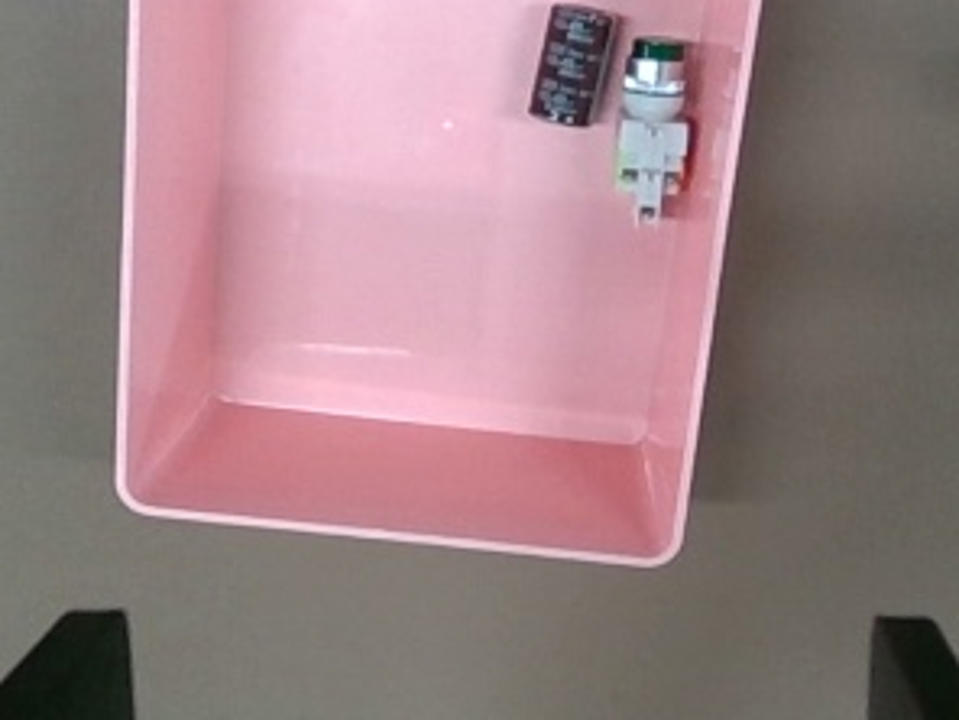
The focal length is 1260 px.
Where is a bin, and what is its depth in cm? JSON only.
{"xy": [393, 105], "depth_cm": 59.5}
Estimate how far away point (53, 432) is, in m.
0.629
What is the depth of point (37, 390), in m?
0.624
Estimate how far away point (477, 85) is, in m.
0.593
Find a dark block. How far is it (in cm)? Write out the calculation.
Pixel: (571, 66)
Opposite edges: (562, 126), (587, 8)
Size in pixels = √((587 - 562)² + (126 - 8)²) = 121 px
True size ≈ 5.5 cm
Distance from the camera = focal length × true size / size in pixels = 1260 × 5.5 / 121 = 57.3 cm
